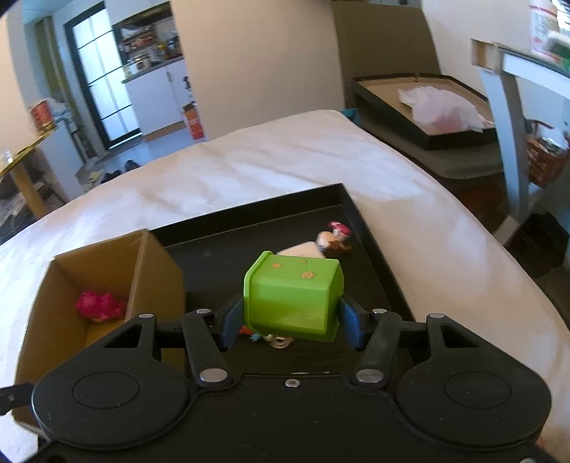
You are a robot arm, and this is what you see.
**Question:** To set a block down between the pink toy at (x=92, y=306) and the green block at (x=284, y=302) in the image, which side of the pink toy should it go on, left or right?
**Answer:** right

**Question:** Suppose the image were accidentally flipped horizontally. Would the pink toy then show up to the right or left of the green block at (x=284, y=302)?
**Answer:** right

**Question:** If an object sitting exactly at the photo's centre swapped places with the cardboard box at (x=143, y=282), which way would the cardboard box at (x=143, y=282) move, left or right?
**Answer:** right

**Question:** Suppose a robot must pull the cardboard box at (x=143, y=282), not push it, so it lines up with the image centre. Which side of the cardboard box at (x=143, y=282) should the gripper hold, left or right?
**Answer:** right

